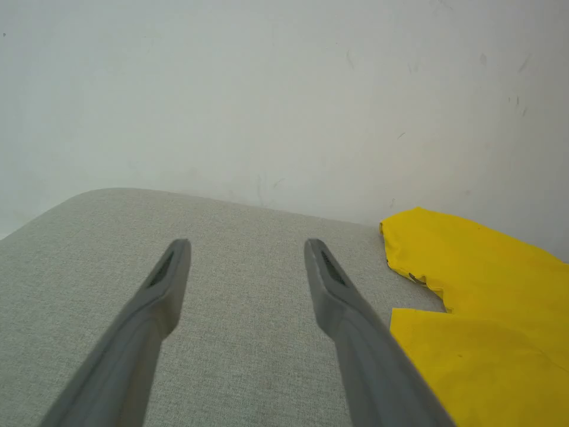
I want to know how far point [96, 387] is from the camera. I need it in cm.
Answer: About 5.2 centimetres.
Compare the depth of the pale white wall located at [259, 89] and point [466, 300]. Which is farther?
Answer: The pale white wall located at [259, 89] sits farther back.
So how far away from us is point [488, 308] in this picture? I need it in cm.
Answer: Roughly 30.2 centimetres from the viewpoint.
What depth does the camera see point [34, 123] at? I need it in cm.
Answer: Close to 57.6 centimetres.
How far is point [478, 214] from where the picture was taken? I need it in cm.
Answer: The camera is 58.9 centimetres from point [478, 214].
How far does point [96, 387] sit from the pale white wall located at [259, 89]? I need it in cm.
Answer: roughly 51.7 centimetres
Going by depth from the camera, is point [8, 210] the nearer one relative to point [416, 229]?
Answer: No
